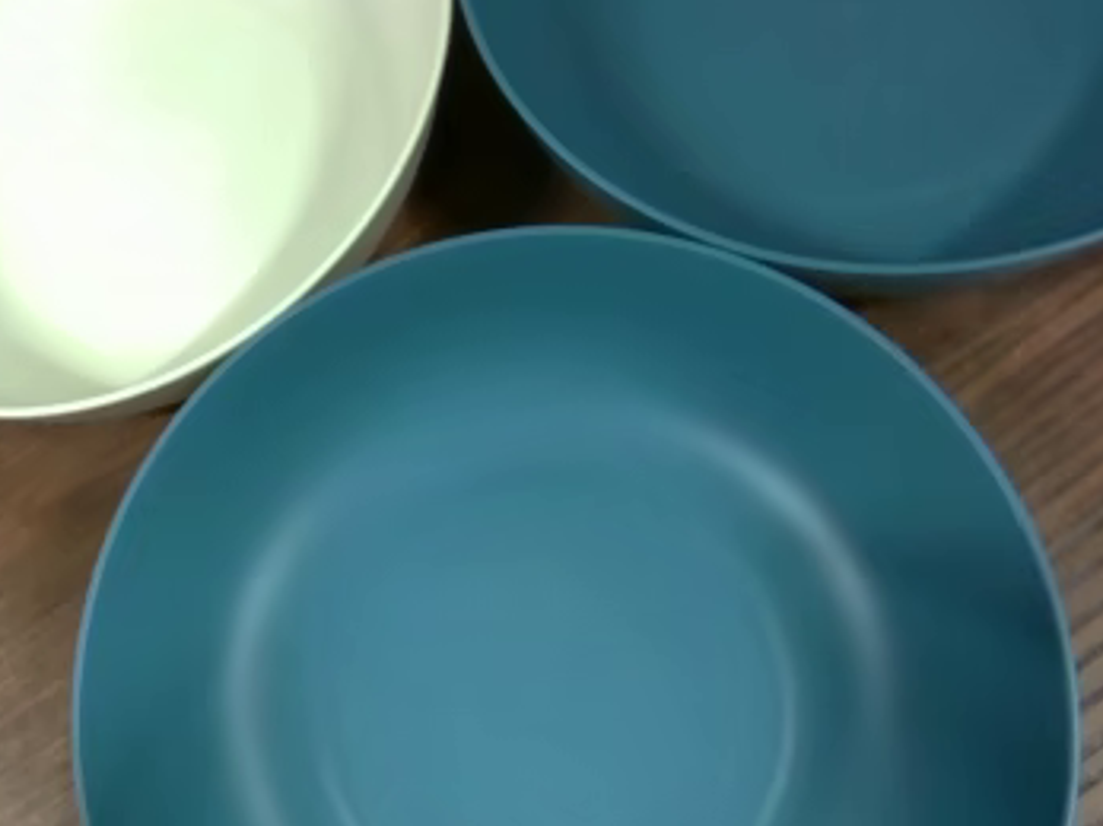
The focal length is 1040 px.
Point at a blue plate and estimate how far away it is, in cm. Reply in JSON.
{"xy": [576, 662], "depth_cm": 25.2}
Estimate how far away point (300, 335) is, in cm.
23.6
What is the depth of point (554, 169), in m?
0.284
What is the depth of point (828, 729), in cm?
23.7
